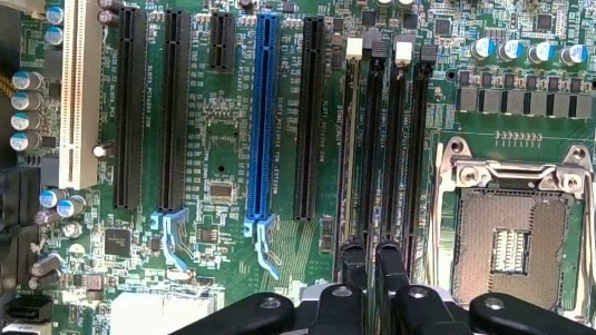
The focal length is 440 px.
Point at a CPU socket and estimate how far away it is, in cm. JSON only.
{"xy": [514, 235], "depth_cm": 20.1}
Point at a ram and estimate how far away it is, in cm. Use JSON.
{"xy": [351, 129], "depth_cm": 19.9}
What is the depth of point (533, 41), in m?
0.199
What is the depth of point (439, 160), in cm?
19.8
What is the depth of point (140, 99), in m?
0.200
